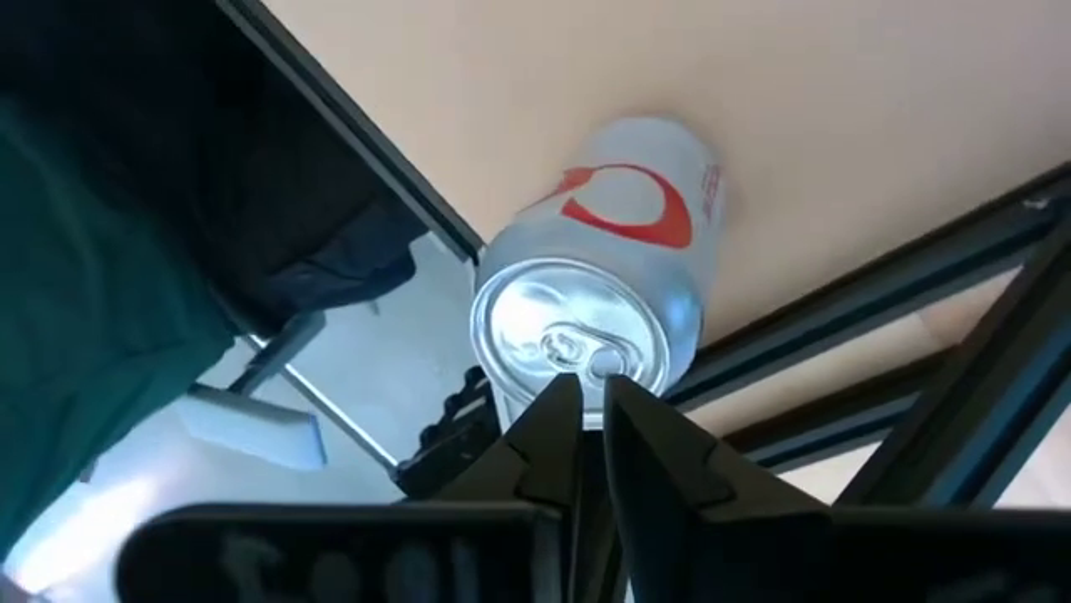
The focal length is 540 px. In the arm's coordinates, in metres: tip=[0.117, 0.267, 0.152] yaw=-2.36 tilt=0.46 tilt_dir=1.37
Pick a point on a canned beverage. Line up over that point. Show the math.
Canned beverage: pixel (596, 267)
Going straight down, the gripper lands at: (624, 339)
Gap right in the image ≈ -0.007 m
Gap up in the image ≈ 0.017 m
Image right, in the arm's axes = (cos(yaw), sin(yaw)) = (cos(-2.36), sin(-2.36)) = (-0.710, -0.704)
Image up, in the arm's axes = (-sin(yaw), cos(yaw)) = (0.704, -0.710)
Move = gap right × image right + gap up × image up = -0.007 × (-0.710, -0.704) + 0.017 × (0.704, -0.710) = (0.017, -0.007) m
Goal = tip + move = (0.117, 0.267) + (0.017, -0.007) = (0.134, 0.260) m
Length of the move = √(0.017² + (-0.007)²) = 0.018 m
Already lined up (within 0.02 m)? 0.018 < 0.02, so yes
